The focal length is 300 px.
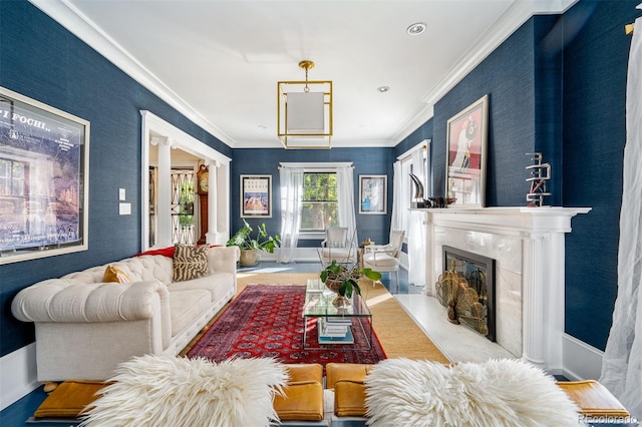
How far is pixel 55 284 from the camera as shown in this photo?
2.06m

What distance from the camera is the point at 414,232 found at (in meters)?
4.89

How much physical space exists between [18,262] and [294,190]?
520cm

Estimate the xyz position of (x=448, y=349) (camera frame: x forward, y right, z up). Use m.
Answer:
(2.60, 1.12, -1.19)

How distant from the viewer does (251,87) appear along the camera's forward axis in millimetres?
3889

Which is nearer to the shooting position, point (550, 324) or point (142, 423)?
point (142, 423)

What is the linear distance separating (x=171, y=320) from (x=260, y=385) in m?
2.01

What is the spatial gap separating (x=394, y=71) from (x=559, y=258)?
2.52 m

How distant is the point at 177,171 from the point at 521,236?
7648mm

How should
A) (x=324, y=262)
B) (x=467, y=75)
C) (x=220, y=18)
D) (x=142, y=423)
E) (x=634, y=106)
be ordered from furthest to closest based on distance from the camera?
(x=324, y=262)
(x=467, y=75)
(x=220, y=18)
(x=634, y=106)
(x=142, y=423)

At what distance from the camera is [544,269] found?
2.24 meters

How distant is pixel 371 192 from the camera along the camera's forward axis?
705cm

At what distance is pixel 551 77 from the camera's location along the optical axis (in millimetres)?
2311

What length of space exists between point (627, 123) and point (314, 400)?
224cm

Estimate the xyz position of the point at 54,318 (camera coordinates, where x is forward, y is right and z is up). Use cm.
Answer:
(193, -173, -68)

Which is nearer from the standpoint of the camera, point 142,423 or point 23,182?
point 142,423

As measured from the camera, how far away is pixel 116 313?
75.6 inches

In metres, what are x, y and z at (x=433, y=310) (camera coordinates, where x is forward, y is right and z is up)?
(3.54, 1.34, -1.15)

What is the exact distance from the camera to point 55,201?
7.66 feet

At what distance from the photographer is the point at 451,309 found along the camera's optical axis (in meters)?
3.21

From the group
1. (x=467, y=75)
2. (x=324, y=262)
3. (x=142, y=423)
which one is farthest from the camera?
(x=324, y=262)

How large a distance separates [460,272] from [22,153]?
13.1 feet

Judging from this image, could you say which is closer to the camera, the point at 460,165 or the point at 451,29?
the point at 451,29
